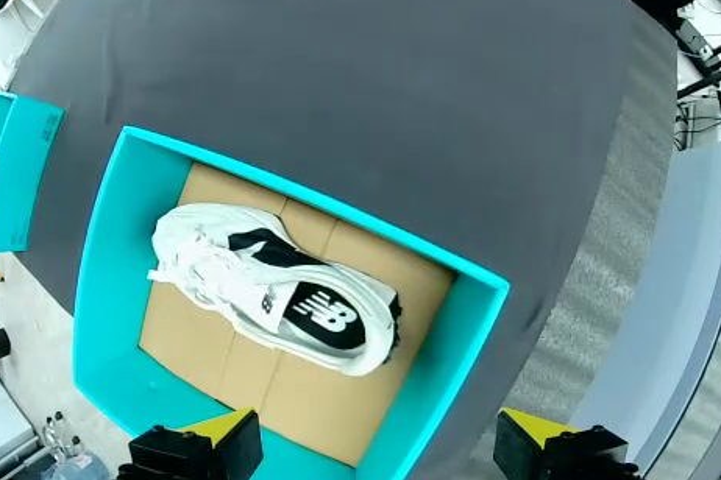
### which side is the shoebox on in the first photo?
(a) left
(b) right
a

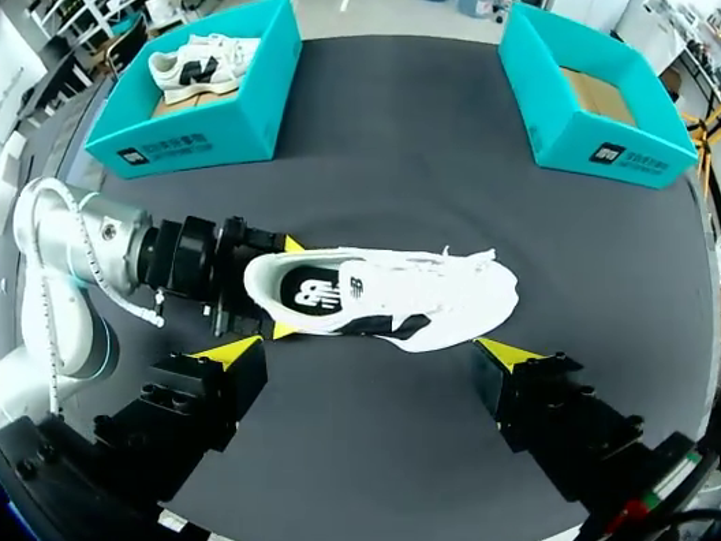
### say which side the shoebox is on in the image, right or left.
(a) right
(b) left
a

